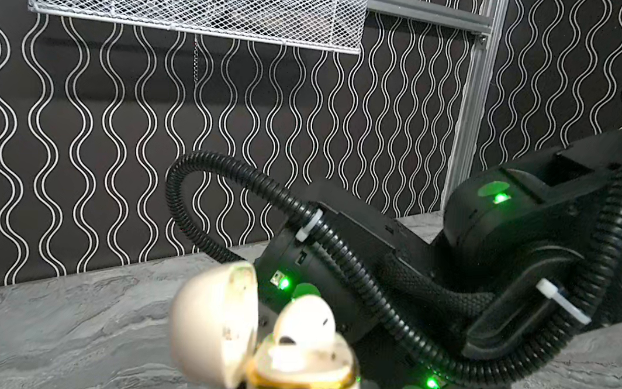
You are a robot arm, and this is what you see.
The camera sees point (x=418, y=257) at a depth of 0.197 meters.
The distance between the camera and point (x=313, y=20) comes out to 0.500 meters.
The range from the camera to point (x=79, y=272) is 0.565 meters.
The depth of point (x=573, y=23) is 0.737 meters.
Point (x=9, y=2) lies at roughly 0.441 meters from the camera.
In terms of distance to the camera, between point (x=617, y=363) and point (x=101, y=264) the larger belongs to point (x=101, y=264).
